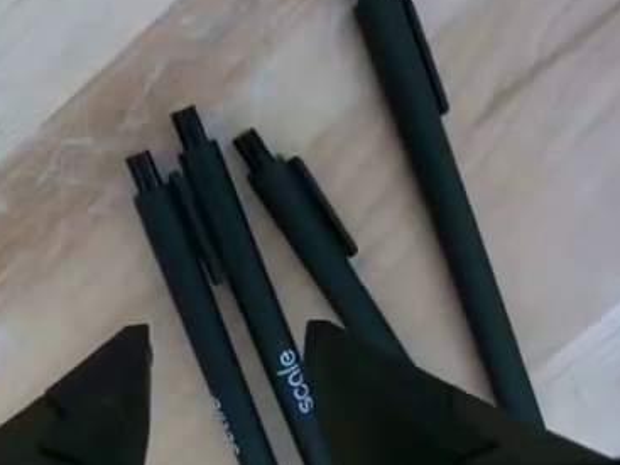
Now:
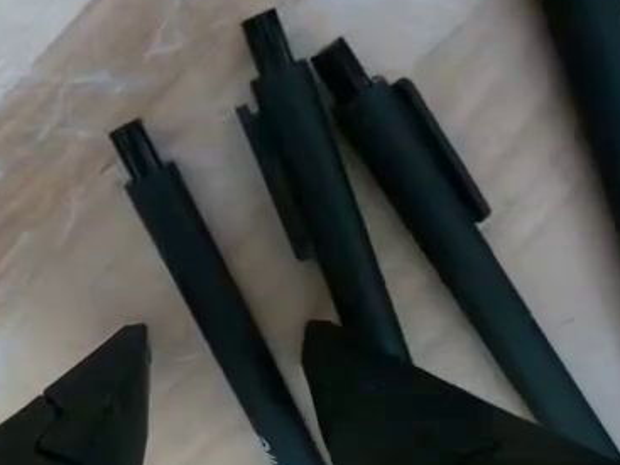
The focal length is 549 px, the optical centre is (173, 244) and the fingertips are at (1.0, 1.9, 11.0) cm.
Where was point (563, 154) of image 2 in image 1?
[410, 210]
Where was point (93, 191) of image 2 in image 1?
[77, 223]
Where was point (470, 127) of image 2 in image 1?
[348, 188]
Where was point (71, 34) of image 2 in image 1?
[68, 109]
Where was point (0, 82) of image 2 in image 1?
[12, 140]
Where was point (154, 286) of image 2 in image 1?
[121, 292]
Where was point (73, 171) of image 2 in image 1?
[62, 208]
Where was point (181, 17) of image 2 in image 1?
[147, 102]
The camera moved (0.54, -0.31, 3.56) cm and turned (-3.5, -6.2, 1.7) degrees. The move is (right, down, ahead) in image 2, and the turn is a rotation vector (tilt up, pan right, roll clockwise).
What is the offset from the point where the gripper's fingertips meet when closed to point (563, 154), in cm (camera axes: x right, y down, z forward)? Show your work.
In image 1: (410, 210)
Lens distortion: small
With the camera's turn undone = (410, 210) rotated by (3.5, 6.2, -1.7) degrees = (484, 165)
Shift in x = 484 − 563 = -79 px
Pixels from centre = 484 − 173 = 311 px
Depth = (focal length × move right − pixels from centre × move ahead) ÷ shift = (549 × 0.54 − 311 × 3.56) ÷ (-79) = (296.46 − 1107.16) ÷ (-79) = -810.7 ÷ (-79) = 10.3 cm
Right of the camera = (x − centre x) × depth ÷ focal length = (563 − 173) × 10.3 ÷ 549 = 7.3 cm
Down from the camera = (y − centre y) × depth ÷ focal length = (154 − 244) × 10.3 ÷ 549 = -1.7 cm
From the fingertips = (right, down, depth) − fingertips = (7.3, -1.7, 10.3) − (1.0, 1.9, 11.0) = (6.3, -3.6, -0.7) cm
Between the fingers? no
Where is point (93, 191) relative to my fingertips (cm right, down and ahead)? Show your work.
In image 1: (77, 223)
Lens distortion: small
With the camera's turn undone = (77, 223) rotated by (3.5, 6.2, -1.7) degrees = (136, 192)
Shift in x = 136 − 93 = 43 px
Pixels from centre = 136 − 173 = -37 px
Depth = (focal length × move right − pixels from centre × move ahead) ÷ shift = (549 × 0.54 − (-37) × 3.56) ÷ 43 = (296.46 − (-131.72)) ÷ 43 = 428.18 ÷ 43 = 10.0 cm
Right of the camera = (x − centre x) × depth ÷ focal length = (93 − 173) × 10.0 ÷ 549 = -1.5 cm
Down from the camera = (y − centre y) × depth ÷ focal length = (191 − 244) × 10.0 ÷ 549 = -1.0 cm
From the fingertips = (right, down, depth) − fingertips = (-1.5, -1.0, 10.0) − (1.0, 1.9, 11.0) = (-2.5, -2.9, -1.0) cm
Between the fingers? no
